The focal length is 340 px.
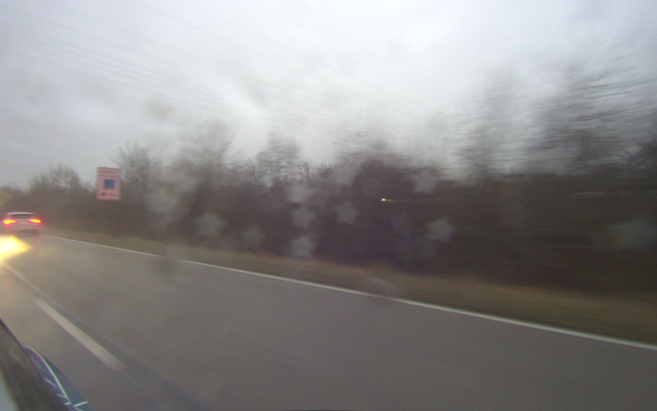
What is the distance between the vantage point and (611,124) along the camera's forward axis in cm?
1011

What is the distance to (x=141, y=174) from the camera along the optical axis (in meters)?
26.3

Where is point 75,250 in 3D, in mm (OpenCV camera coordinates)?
(-10376, 1889, 14311)

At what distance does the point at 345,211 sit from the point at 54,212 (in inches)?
1701

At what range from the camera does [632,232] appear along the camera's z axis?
767 cm

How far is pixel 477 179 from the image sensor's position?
427 inches

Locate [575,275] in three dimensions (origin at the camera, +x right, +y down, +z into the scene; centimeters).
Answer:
(565, 154, 765)

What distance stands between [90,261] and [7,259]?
10.9 ft

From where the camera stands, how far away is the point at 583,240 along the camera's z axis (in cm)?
797

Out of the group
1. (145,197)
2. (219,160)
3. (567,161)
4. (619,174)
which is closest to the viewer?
(619,174)

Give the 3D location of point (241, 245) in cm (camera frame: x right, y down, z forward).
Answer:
(-382, 186, 1597)

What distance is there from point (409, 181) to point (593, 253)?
5.33 metres

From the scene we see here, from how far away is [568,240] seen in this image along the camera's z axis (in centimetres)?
780

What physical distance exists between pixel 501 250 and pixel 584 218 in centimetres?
200

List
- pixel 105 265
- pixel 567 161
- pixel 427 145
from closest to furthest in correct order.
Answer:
pixel 105 265
pixel 567 161
pixel 427 145

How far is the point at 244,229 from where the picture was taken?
16.2 m

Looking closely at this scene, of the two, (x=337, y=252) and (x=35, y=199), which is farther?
(x=35, y=199)

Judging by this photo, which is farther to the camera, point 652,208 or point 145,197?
point 145,197

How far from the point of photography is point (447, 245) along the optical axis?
31.6ft

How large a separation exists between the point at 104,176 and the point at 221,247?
944cm

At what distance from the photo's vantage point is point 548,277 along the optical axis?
26.7 ft

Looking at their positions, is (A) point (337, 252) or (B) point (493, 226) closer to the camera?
(B) point (493, 226)

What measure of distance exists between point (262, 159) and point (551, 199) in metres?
17.7
